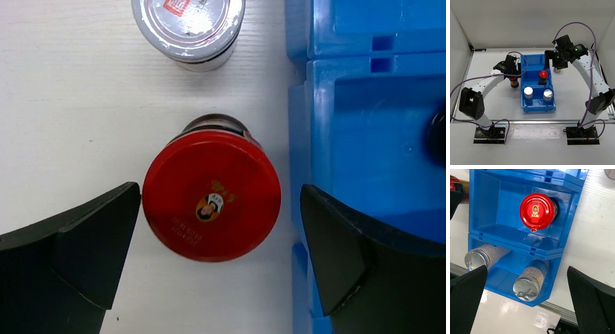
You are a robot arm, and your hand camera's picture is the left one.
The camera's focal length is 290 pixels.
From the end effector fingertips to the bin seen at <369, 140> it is 18.2 cm.
